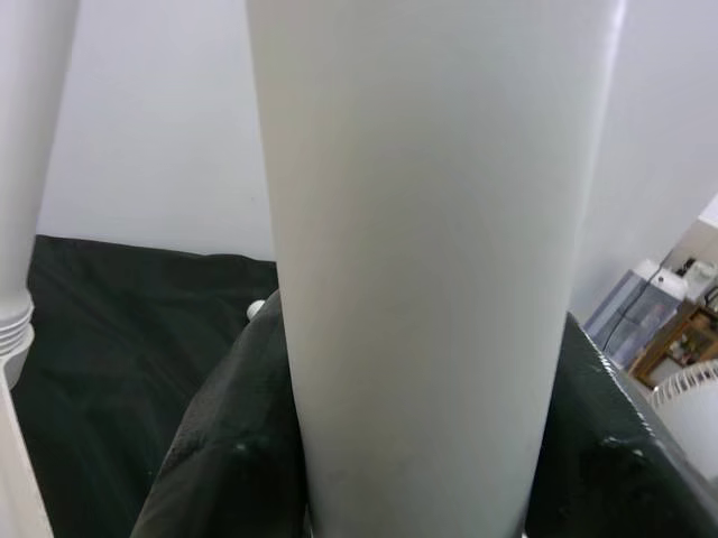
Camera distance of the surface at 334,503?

2.4 in.

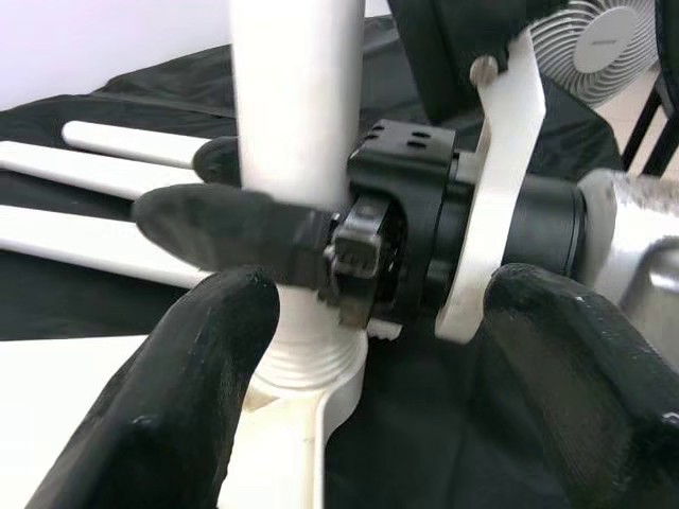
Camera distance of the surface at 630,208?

4.4 in.

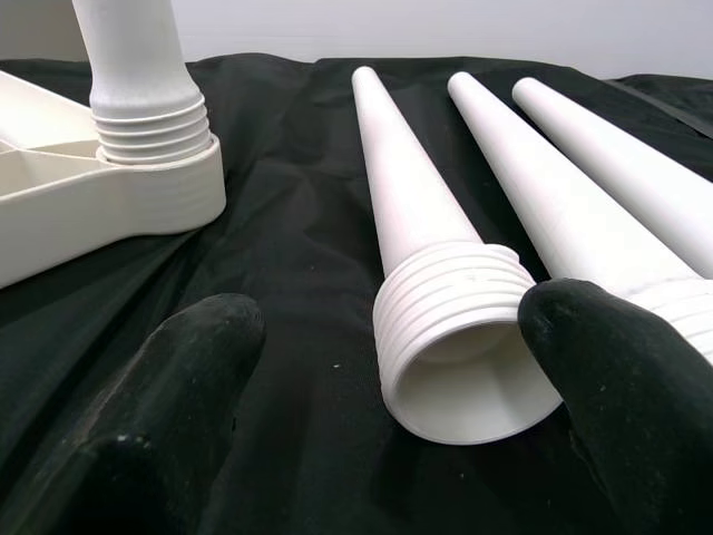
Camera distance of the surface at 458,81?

13.6 in.

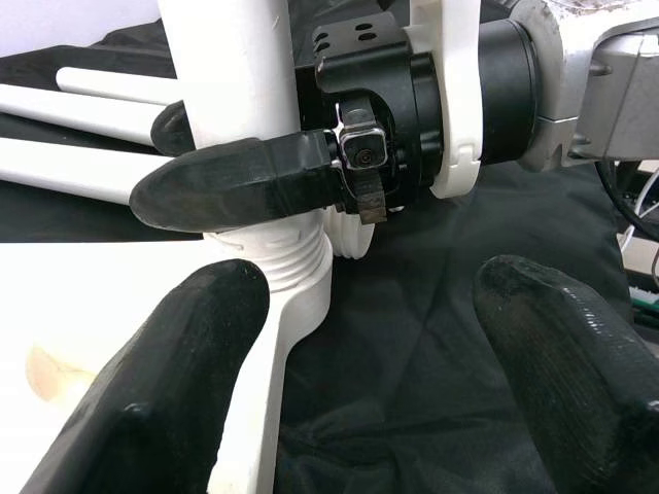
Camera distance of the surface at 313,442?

6.7 in.

